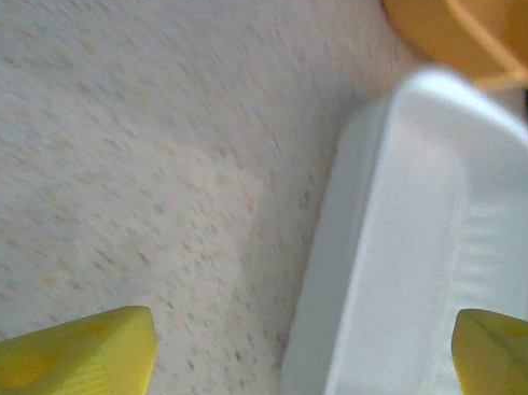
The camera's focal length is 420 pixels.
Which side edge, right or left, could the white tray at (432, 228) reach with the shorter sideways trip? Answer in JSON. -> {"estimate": "right"}
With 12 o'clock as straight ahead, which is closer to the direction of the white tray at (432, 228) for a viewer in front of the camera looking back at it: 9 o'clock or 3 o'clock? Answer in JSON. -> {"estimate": "9 o'clock"}
